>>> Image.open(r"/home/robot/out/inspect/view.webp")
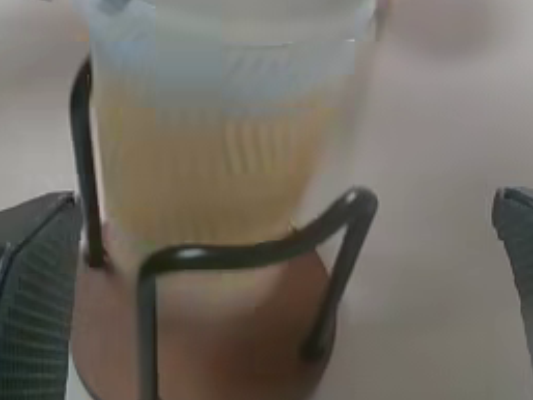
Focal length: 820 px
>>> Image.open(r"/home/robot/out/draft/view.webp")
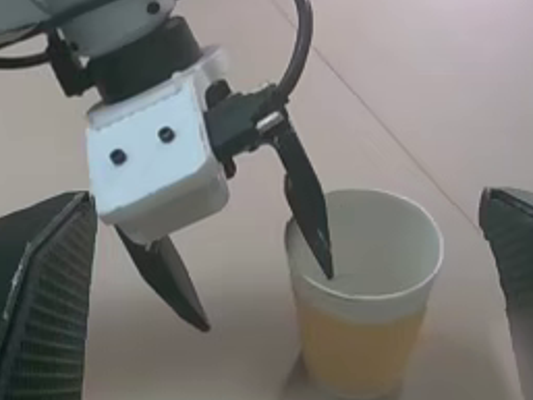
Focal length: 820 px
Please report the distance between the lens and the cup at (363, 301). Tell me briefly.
0.351 metres or so.
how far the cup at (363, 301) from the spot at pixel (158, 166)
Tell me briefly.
Straight line: 0.115 metres.
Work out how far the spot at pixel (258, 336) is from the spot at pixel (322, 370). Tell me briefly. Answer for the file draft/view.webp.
roughly 0.044 metres
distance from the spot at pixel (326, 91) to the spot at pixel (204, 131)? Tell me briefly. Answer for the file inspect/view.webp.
0.032 metres
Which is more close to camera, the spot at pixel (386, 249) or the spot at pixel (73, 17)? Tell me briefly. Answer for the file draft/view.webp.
The spot at pixel (73, 17), by the look of it.
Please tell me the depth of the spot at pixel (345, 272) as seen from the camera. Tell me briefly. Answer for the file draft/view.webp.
Roughly 0.403 metres.
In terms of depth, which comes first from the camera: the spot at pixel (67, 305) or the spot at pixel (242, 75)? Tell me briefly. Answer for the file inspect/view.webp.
The spot at pixel (67, 305), by the look of it.
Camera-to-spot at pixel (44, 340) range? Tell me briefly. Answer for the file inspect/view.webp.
About 0.084 metres from the camera.
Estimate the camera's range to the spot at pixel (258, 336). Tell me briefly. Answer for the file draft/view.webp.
0.429 metres, roughly.
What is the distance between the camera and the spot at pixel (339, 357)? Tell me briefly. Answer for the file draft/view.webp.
Close to 0.386 metres.
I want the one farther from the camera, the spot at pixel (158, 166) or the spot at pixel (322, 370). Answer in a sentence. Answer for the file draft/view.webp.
The spot at pixel (322, 370) is further.
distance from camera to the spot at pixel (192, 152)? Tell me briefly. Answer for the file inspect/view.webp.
Looks like 0.200 metres.
